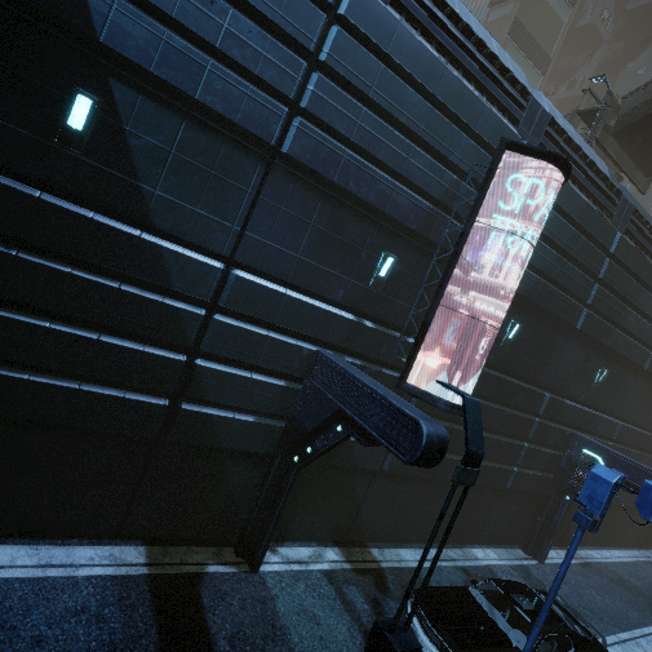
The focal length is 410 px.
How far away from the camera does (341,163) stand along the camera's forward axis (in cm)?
831

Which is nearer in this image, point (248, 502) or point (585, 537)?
point (248, 502)

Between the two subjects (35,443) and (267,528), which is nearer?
(35,443)

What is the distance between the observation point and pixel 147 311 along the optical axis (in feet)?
24.0

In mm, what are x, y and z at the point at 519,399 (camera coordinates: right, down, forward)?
(6262, 2339, 13692)

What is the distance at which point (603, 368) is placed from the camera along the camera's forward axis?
1609cm

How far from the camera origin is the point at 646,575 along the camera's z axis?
19544mm

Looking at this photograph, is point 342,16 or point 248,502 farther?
point 248,502

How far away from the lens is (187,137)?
6.99 meters

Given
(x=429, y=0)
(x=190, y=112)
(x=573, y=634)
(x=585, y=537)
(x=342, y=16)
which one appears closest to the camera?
(x=190, y=112)

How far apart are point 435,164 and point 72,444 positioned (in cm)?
947

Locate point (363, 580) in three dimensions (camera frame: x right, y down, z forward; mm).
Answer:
(907, 6224, 10616)

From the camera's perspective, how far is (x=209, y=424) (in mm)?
8523

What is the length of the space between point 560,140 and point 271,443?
11.8 m

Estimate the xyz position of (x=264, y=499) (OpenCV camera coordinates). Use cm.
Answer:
(-138, 379, 937)

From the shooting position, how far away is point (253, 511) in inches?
371

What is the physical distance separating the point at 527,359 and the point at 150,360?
11.5 metres

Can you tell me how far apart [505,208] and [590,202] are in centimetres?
461

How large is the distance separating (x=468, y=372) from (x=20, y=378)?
1052 cm

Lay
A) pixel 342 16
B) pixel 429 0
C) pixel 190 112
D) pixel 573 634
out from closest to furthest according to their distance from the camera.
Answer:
pixel 190 112, pixel 342 16, pixel 429 0, pixel 573 634

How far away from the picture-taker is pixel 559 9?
3222 centimetres

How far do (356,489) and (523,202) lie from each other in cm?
907

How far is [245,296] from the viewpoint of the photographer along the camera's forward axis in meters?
8.12
